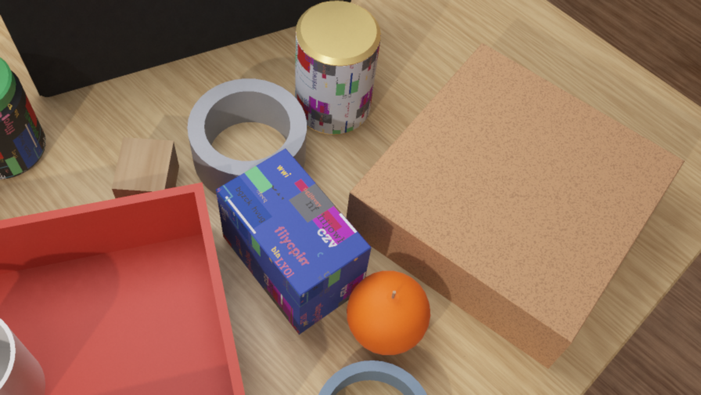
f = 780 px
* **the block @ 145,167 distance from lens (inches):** 26.3
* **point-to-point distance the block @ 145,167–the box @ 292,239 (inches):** 6.4
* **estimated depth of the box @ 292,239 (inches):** 23.5
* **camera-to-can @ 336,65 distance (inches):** 25.9
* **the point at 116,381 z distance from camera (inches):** 24.1
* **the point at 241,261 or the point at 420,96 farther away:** point at 420,96
